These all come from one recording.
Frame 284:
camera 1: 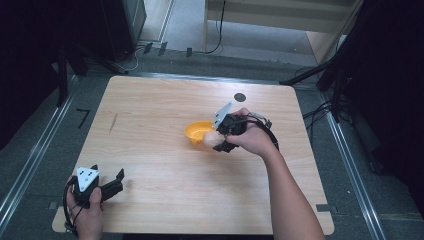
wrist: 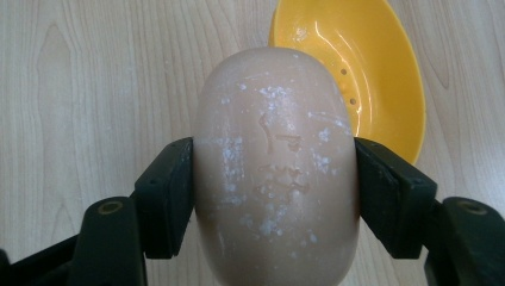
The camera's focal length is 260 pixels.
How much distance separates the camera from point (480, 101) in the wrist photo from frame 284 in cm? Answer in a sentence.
By my estimate, point (480, 101) in the wrist photo from frame 284 is 20.0 centimetres from the camera.

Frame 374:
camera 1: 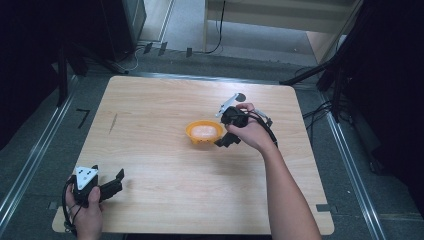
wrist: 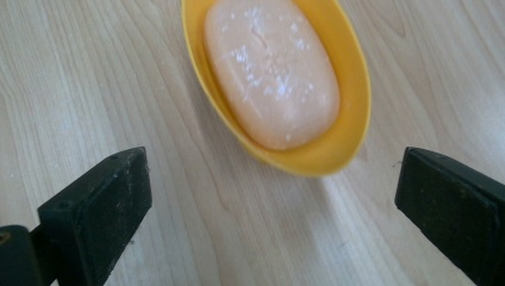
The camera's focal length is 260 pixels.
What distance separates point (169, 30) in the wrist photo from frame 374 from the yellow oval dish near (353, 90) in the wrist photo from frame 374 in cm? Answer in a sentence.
Between point (169, 30) in the wrist photo from frame 374 and the yellow oval dish near (353, 90) in the wrist photo from frame 374, the distance is 13.4 centimetres.

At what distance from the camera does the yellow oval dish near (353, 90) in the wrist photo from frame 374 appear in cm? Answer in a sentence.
Relative to the camera, the yellow oval dish near (353, 90) in the wrist photo from frame 374 sits at a depth of 12.8 centimetres.

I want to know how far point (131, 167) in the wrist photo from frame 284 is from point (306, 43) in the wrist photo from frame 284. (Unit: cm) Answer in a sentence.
Taking depth into account, point (131, 167) in the wrist photo from frame 284 and point (306, 43) in the wrist photo from frame 284 are 14.0 centimetres apart.

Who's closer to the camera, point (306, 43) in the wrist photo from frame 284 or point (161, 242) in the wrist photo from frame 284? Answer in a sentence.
From the camera's viewpoint, the closer of point (306, 43) in the wrist photo from frame 284 and point (161, 242) in the wrist photo from frame 284 is point (161, 242) in the wrist photo from frame 284.

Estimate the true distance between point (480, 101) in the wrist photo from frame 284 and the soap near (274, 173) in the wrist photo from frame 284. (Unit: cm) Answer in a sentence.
The actual distance between point (480, 101) in the wrist photo from frame 284 and the soap near (274, 173) in the wrist photo from frame 284 is close to 22.0 centimetres.

